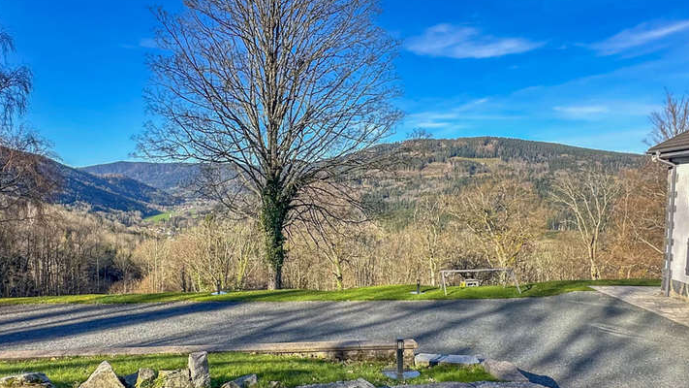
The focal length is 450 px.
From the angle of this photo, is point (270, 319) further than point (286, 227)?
No

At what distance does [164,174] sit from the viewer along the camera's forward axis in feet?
77.5

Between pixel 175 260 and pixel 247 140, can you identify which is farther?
pixel 175 260

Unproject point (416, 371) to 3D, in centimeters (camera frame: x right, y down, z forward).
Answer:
(90, 227, 554)

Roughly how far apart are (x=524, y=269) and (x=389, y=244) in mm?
9114

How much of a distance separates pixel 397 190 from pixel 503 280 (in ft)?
20.3

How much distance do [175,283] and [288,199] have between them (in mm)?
22044

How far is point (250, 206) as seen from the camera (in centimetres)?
1441

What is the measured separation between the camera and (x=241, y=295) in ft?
41.3

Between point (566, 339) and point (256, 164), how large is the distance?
970 centimetres

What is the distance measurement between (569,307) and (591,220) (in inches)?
701

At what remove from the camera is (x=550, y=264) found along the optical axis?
89.9ft

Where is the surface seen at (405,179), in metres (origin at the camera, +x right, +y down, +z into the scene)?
(1.83, -0.37, 13.78)

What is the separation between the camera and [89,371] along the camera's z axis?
5.32m

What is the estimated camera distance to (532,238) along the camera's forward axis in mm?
22688

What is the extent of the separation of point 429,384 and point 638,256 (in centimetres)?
2299

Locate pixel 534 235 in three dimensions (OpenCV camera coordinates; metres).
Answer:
(9.52, 2.16, 22.74)

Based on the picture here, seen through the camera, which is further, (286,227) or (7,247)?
(7,247)

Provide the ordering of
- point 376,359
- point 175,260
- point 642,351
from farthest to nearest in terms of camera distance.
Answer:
point 175,260
point 642,351
point 376,359

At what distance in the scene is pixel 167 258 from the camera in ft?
109

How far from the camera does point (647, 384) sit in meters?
5.92

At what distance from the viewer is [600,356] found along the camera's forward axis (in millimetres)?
7196

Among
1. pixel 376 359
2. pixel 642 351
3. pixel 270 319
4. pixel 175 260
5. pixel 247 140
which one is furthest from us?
pixel 175 260
